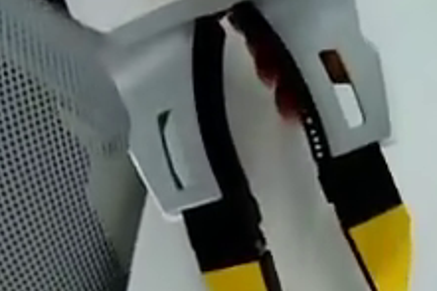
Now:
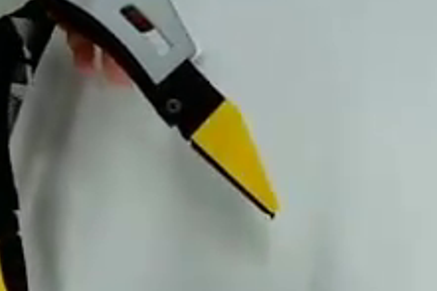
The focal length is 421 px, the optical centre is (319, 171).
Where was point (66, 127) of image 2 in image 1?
[241, 123]
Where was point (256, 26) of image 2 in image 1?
[422, 32]
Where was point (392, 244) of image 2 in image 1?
out of view
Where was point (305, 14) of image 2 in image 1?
out of view
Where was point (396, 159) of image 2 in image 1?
out of view
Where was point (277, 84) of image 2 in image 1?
out of view
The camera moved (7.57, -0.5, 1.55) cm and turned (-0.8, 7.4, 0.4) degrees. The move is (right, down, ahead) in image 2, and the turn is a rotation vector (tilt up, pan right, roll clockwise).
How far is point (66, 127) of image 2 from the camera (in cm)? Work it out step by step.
Same point in image 1: (241, 123)
Lens distortion: too large to triangulate
Estimated depth ≈ 22.0 cm
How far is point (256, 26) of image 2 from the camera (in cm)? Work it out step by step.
Same point in image 1: (422, 32)
Lens distortion: too large to triangulate
Estimated depth ≈ 26.2 cm
